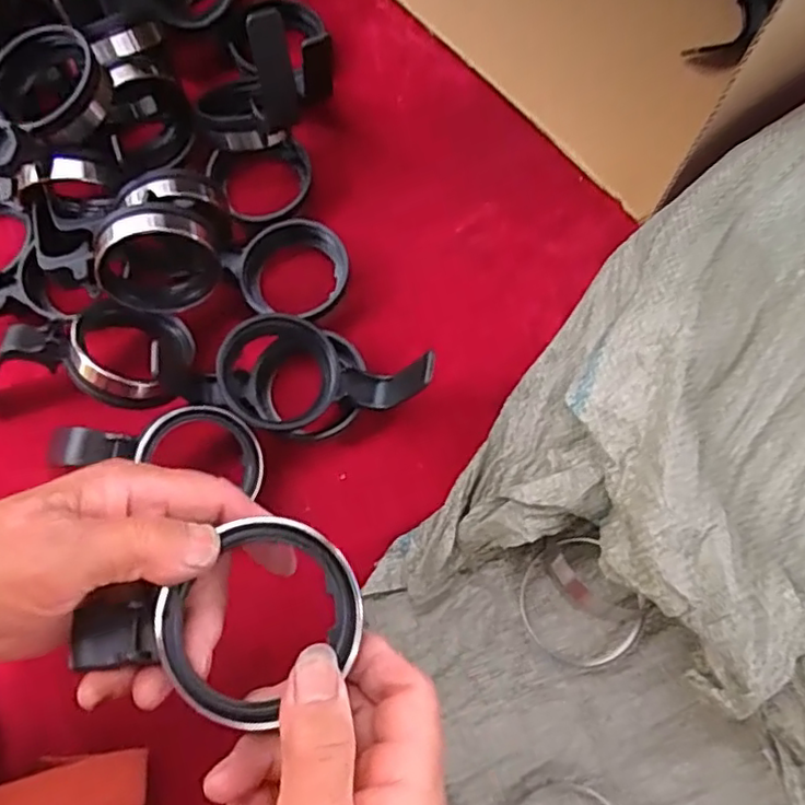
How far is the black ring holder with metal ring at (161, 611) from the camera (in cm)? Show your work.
Opposite edges: (72, 623), (364, 623)
Real size ≈ 10.4 cm
Size in the image = 364 − 72 = 292 px
Focal length ≈ 680 px
Depth = focal length × real size ÷ size in the image = 680 × 10.4 ÷ 292 = 24.2 cm
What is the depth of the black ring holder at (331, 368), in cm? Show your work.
Opposite edges: (222, 342), (419, 392)
Real size ≈ 12.3 cm
Size in the image = √((419 − 222)² + (392 − 342)²) = 203 px
Depth = focal length × real size ÷ size in the image = 680 × 12.3 ÷ 203 = 41.2 cm
